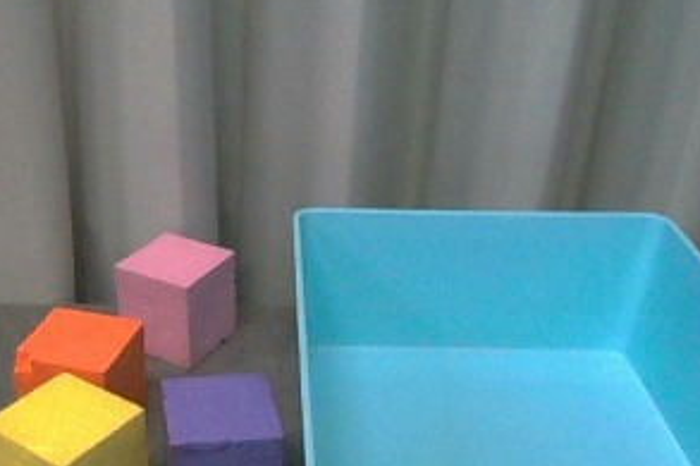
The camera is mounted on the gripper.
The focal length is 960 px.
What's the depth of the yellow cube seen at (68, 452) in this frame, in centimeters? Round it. ~46 cm
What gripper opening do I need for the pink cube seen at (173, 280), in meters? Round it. ~0.08 m
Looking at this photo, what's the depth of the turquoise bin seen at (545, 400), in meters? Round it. ~0.61 m
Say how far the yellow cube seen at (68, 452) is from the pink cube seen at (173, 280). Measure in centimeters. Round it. ~19 cm
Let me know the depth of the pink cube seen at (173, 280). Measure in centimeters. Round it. ~63 cm
